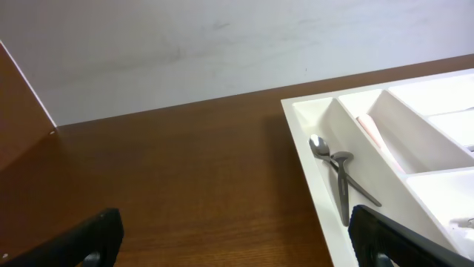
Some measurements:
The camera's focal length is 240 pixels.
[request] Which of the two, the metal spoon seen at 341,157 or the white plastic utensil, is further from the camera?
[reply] The white plastic utensil
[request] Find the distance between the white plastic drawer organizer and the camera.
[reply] 33.7 cm
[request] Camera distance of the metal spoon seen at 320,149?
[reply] 37.5 cm
